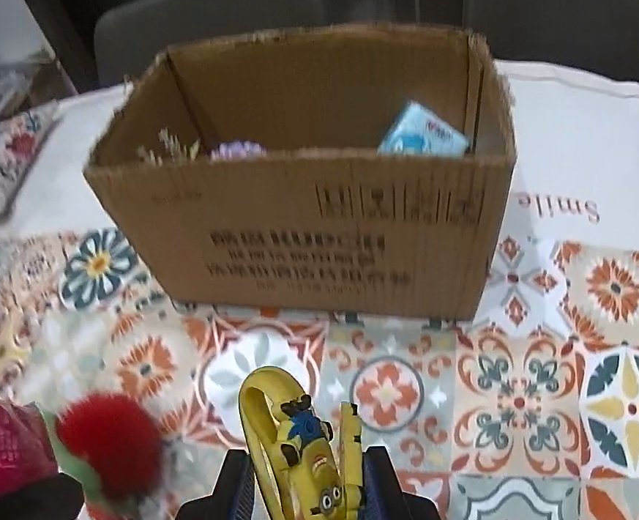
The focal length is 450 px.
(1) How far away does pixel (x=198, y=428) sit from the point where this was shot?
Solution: 29.4cm
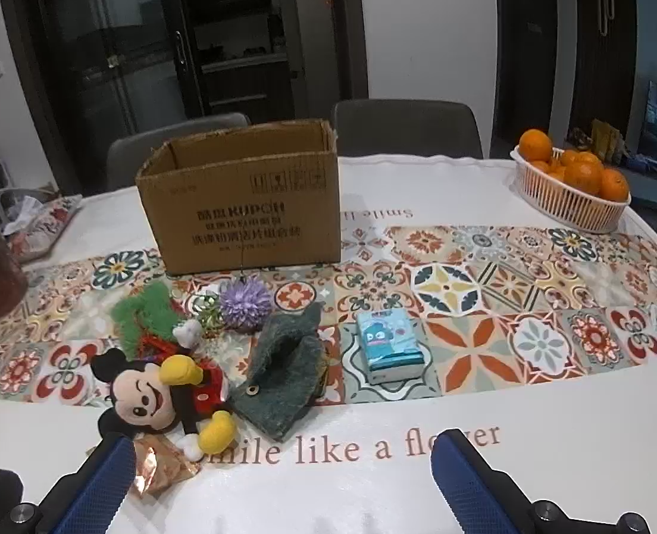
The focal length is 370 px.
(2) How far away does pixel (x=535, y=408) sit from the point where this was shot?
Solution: 29.7cm
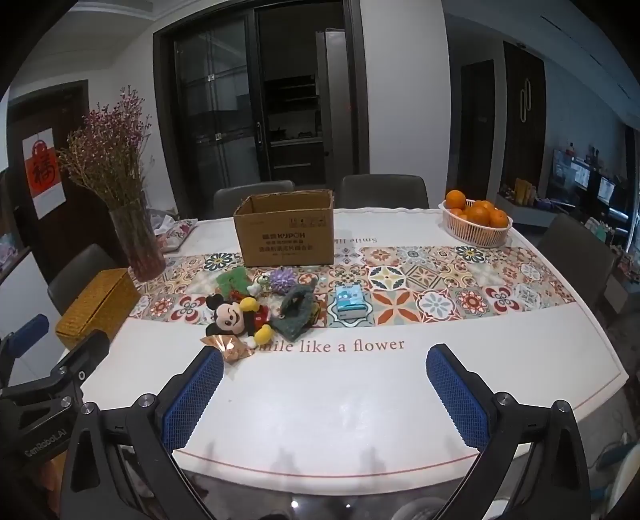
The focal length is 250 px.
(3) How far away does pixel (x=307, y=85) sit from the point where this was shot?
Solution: 282.3cm
